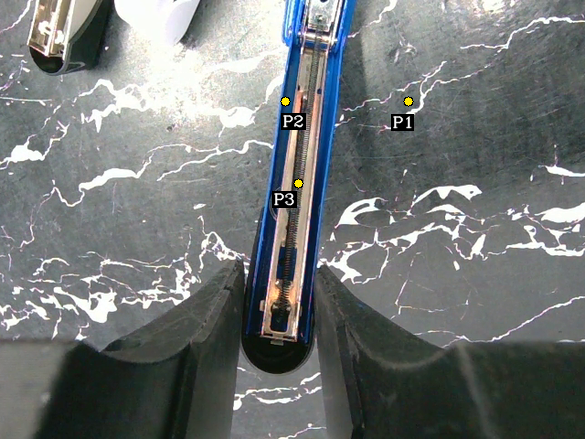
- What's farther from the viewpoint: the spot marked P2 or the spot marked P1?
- The spot marked P1.
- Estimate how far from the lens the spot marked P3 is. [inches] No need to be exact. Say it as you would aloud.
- Six inches.
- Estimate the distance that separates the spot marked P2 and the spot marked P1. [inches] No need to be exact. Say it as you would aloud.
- Three inches.
